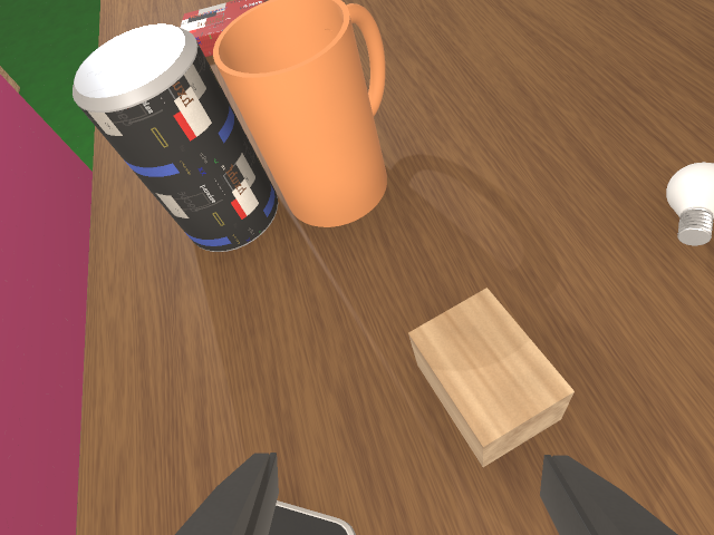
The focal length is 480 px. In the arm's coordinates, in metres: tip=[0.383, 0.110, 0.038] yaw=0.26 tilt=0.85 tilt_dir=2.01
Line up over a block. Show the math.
Block: at (489, 376)
Where the gripper would land if lowered straight down: (442, 524)
Error right in the picture ≈ 0.026 m
Error up in the picture ≈ 0.050 m
Picture right, in the arm's axes = (cos(yaw), sin(yaw)) = (cos(0.26), sin(0.26)) = (0.966, 0.257)
Picture up, in the arm's axes = (-sin(yaw), cos(yaw)) = (-0.257, 0.966)
Move = error right · picture right + error up · picture up = 0.026 · (0.966, 0.257) + 0.050 · (-0.257, 0.966) = (0.012, 0.055) m
Goal = tip + move = (0.383, 0.110) + (0.012, 0.055) = (0.395, 0.165) m
Length of the move = √(0.012² + 0.055²) = 0.056 m
Already lined up (within 0.02 m)? 0.056 ≥ 0.02, so no
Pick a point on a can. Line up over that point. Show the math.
Can: at (177, 134)
Where the gripper would land if lowered straight down: (442, 524)
Error right in the picture ≈ -0.109 m
Error up in the picture ≈ 0.162 m
Picture right, in the arm's axes = (cos(yaw), sin(yaw)) = (cos(0.26), sin(0.26)) = (0.966, 0.257)
Picture up, in the arm's axes = (-sin(yaw), cos(yaw)) = (-0.257, 0.966)
Move = error right · picture right + error up · picture up = -0.109 · (0.966, 0.257) + 0.162 · (-0.257, 0.966) = (-0.147, 0.128) m
Goal = tip + move = (0.383, 0.110) + (-0.147, 0.128) = (0.236, 0.238) m
Length of the move = √((-0.147)² + 0.128²) = 0.195 m
Already lined up (within 0.02 m)? 0.195 ≥ 0.02, so no
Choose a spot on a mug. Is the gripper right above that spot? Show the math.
Mug: at (310, 103)
Where the gripper would land if lowered straight down: (442, 524)
Error right in the picture ≈ -0.042 m
Error up in the picture ≈ 0.173 m
Picture right, in the arm's axes = (cos(yaw), sin(yaw)) = (cos(0.26), sin(0.26)) = (0.966, 0.257)
Picture up, in the arm's axes = (-sin(yaw), cos(yaw)) = (-0.257, 0.966)
Move = error right · picture right + error up · picture up = -0.042 · (0.966, 0.257) + 0.173 · (-0.257, 0.966) = (-0.085, 0.156) m
Goal = tip + move = (0.383, 0.110) + (-0.085, 0.156) = (0.298, 0.266) m
Length of the move = √((-0.085)² + 0.156²) = 0.178 m
Lined up (within 0.02 m)? 0.178 ≥ 0.02, so no
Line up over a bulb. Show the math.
Bulb: at (693, 202)
Where the gripper would land if lowered straight down: (442, 524)
Error right in the picture ≈ 0.137 m
Error up in the picture ≈ 0.138 m
Picture right, in the arm's axes = (cos(yaw), sin(yaw)) = (cos(0.26), sin(0.26)) = (0.966, 0.257)
Picture up, in the arm's axes = (-sin(yaw), cos(yaw)) = (-0.257, 0.966)
Move = error right · picture right + error up · picture up = 0.137 · (0.966, 0.257) + 0.138 · (-0.257, 0.966) = (0.097, 0.169) m
Goal = tip + move = (0.383, 0.110) + (0.097, 0.169) = (0.480, 0.279) m
Length of the move = √(0.097² + 0.169²) = 0.195 m
Already lined up (within 0.02 m)? 0.195 ≥ 0.02, so no
